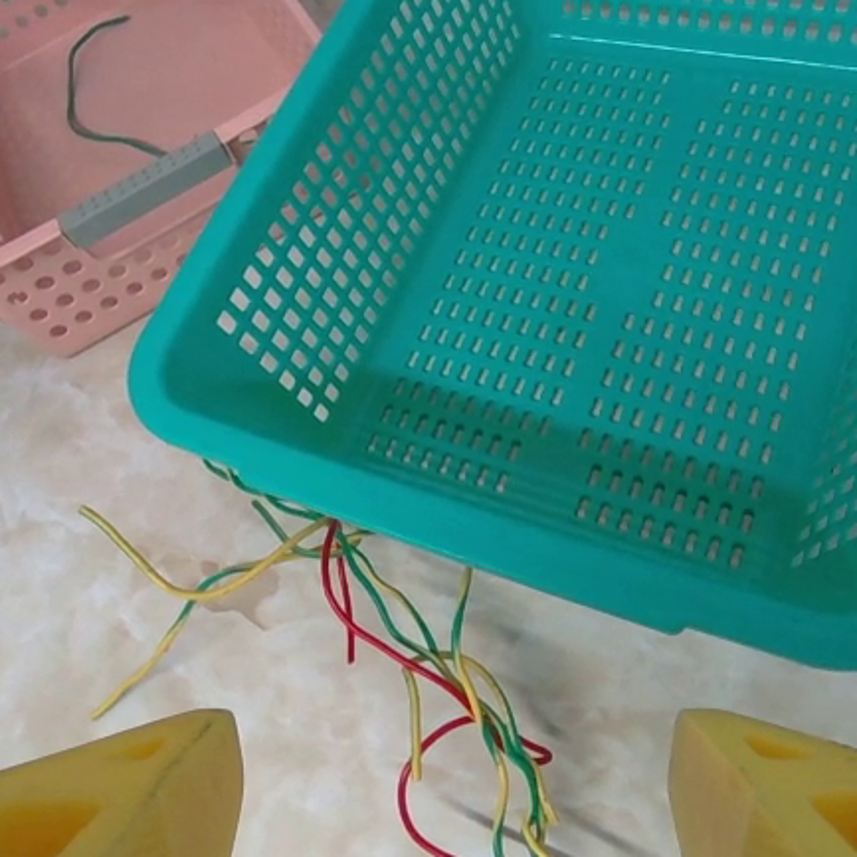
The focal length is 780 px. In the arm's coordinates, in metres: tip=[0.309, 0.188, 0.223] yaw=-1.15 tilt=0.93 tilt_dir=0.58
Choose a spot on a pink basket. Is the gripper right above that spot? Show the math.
Pink basket: pixel (62, 232)
Spot straight below the gripper: (576, 808)
Offset right in the picture ≈ -0.198 m
Offset up in the picture ≈ 0.227 m
Picture right, in the arm's axes = (cos(yaw), sin(yaw)) = (cos(-1.15), sin(-1.15)) = (0.408, -0.913)
Picture up, in the arm's axes = (-sin(yaw), cos(yaw)) = (0.913, 0.408)
Move = offset right × picture right + offset up × picture up = -0.198 × (0.408, -0.913) + 0.227 × (0.913, 0.408) = (0.126, 0.273) m
Target = tip + move = (0.309, 0.188) + (0.126, 0.273) = (0.435, 0.461) m
Distance to move = √(0.126² + 0.273²) = 0.301 m
Lined up (within 0.02 m)? 0.301 ≥ 0.02, so no
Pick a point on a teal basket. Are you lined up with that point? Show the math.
Teal basket: pixel (612, 287)
Spot straight below the gripper: (576, 808)
Offset right in the picture ≈ 0.034 m
Offset up in the picture ≈ 0.220 m
Picture right, in the arm's axes = (cos(yaw), sin(yaw)) = (cos(-1.15), sin(-1.15)) = (0.408, -0.913)
Picture up, in the arm's axes = (-sin(yaw), cos(yaw)) = (0.913, 0.408)
Move = offset right × picture right + offset up × picture up = 0.034 × (0.408, -0.913) + 0.220 × (0.913, 0.408) = (0.215, 0.059) m
Target = tip + move = (0.309, 0.188) + (0.215, 0.059) = (0.524, 0.247) m
Distance to move = √(0.215² + 0.059²) = 0.223 m
Lined up (within 0.02 m)? 0.223 ≥ 0.02, so no
